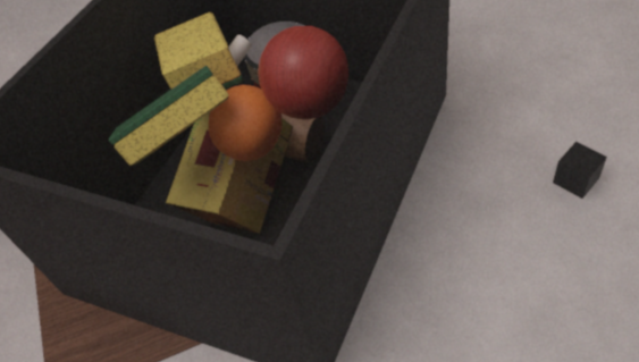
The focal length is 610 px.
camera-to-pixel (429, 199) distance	67.3 cm
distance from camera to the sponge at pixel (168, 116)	50.6 cm
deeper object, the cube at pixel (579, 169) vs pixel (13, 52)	pixel (13, 52)
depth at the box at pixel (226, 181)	60.0 cm
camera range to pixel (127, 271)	52.0 cm
